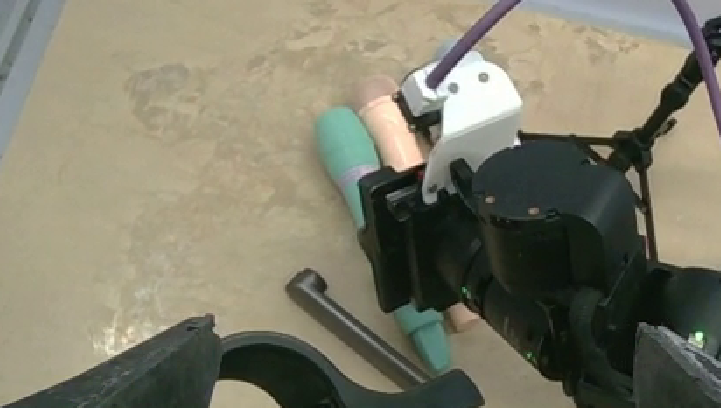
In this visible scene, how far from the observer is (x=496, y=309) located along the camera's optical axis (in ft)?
1.255

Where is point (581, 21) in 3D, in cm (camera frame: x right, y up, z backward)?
(24.8, 20.3, -81.3)

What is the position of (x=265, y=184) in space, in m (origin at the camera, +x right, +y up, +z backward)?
(-0.075, 0.016, -0.641)

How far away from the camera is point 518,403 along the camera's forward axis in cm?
57.3

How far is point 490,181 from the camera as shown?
0.336 m

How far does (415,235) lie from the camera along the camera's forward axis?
0.424 meters

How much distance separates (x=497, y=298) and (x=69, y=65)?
0.458m

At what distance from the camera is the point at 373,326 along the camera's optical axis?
588mm

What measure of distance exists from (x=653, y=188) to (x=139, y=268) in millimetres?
470

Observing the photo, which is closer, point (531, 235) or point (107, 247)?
point (531, 235)

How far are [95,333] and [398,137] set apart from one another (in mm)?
276

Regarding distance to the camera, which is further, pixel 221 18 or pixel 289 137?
pixel 221 18

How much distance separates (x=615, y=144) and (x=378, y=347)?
0.284 metres

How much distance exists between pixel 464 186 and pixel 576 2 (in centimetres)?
50.3

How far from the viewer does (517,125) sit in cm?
40.6

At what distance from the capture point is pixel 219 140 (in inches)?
25.82

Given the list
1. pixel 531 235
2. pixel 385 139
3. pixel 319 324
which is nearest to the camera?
pixel 531 235

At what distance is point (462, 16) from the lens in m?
0.783

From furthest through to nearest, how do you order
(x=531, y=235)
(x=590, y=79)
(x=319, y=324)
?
(x=590, y=79) → (x=319, y=324) → (x=531, y=235)

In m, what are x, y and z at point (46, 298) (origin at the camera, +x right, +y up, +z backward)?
(-0.218, -0.067, -0.565)

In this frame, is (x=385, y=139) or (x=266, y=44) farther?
(x=266, y=44)

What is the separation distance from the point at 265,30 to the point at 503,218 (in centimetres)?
46.6

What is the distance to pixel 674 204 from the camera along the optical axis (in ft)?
2.298
